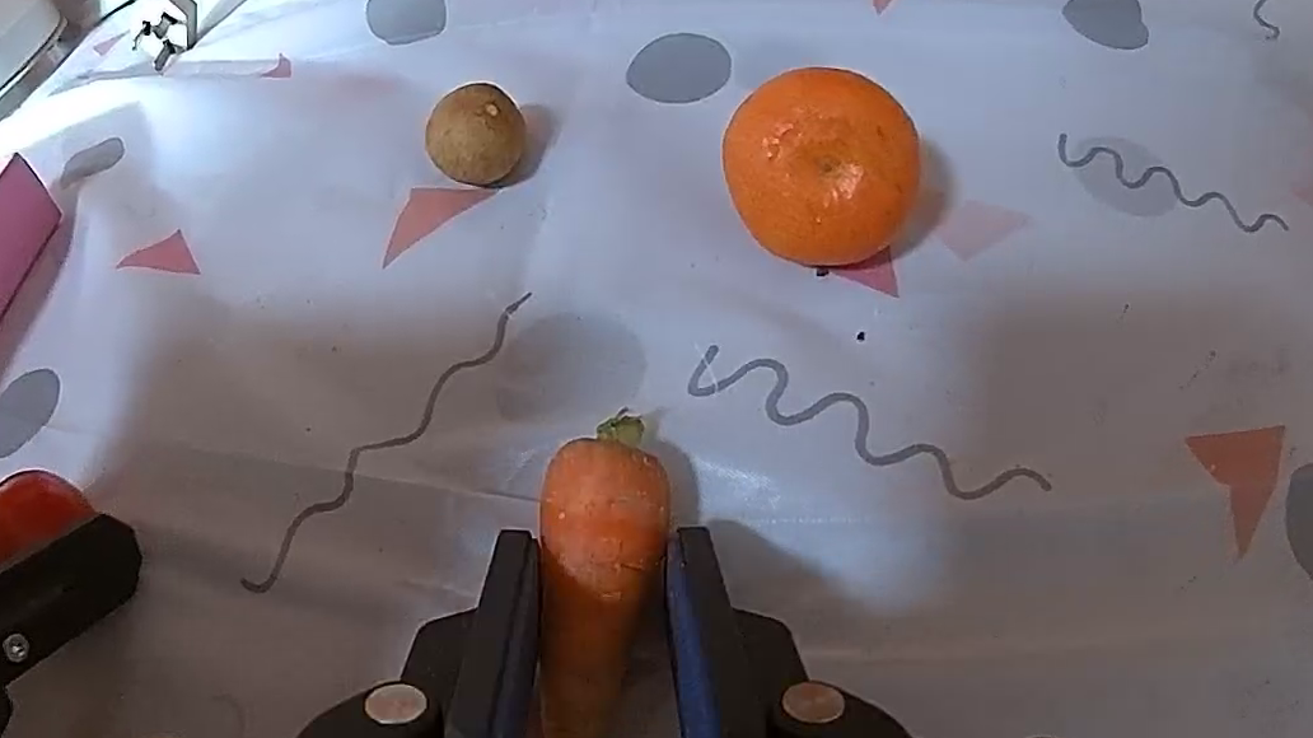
In the camera's image, would moving the carrot straight to the left head it toward the red tomato at 34,504?
Answer: Yes
For someone facing the camera, would it be right to tell them the red tomato at 34,504 is on their left compared to the carrot?
Answer: No
